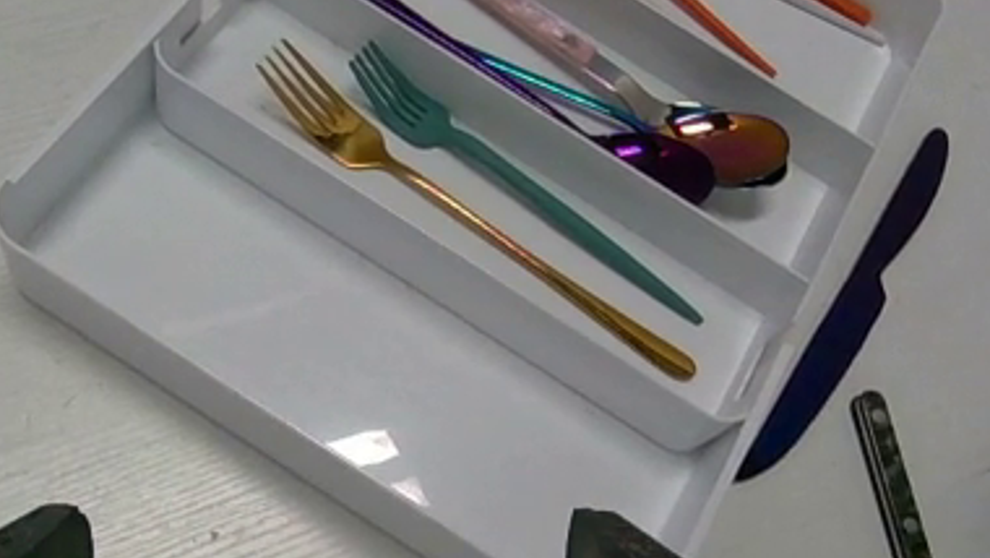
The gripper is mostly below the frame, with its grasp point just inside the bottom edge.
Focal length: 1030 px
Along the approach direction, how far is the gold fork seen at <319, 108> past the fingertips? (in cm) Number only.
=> 28
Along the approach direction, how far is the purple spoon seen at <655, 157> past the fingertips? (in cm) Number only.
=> 27
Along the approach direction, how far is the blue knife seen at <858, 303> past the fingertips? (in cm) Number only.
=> 24
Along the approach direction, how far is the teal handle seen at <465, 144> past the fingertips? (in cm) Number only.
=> 27
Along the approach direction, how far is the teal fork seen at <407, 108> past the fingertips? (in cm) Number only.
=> 29
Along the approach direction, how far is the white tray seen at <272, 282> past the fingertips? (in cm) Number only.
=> 21
